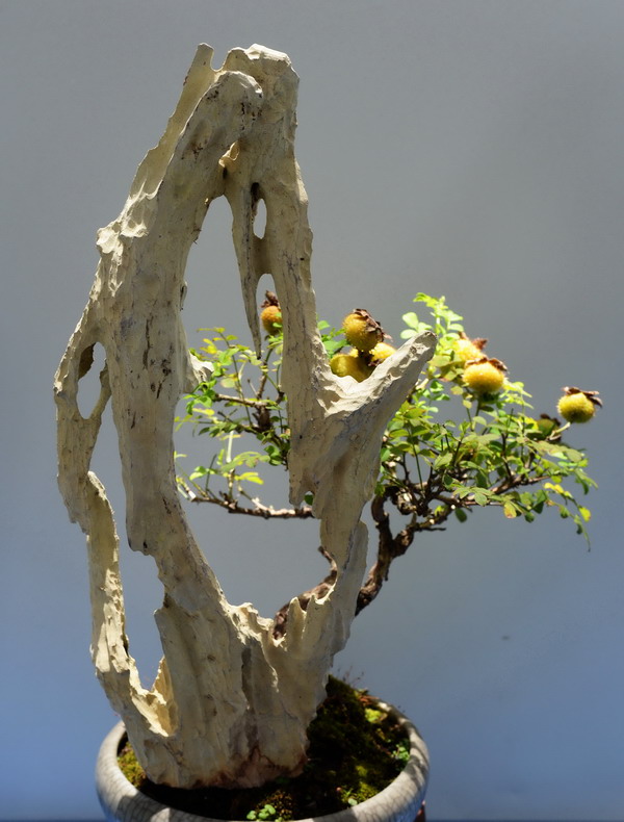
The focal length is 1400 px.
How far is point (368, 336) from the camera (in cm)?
105.6
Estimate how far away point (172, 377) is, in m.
0.98
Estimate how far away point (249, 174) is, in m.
0.98
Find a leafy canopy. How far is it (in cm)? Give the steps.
Location: (414, 450)
Edges: (186, 412), (586, 465)
Size in pixels = √((586 - 186)² + (465 - 412)²) = 403 px
True size ≈ 31.9 cm
Depth = focal length · true size / size in pixels = 1400 · 31.9 / 403 = 110.8 cm
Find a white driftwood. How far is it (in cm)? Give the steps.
Location: (144, 379)
Edges: (211, 51), (222, 785)
Size in pixels = √((222 - 211)² + (785 - 51)²) = 734 px
True size ≈ 52.5 cm
Depth = focal length · true size / size in pixels = 1400 · 52.5 / 734 = 100.1 cm
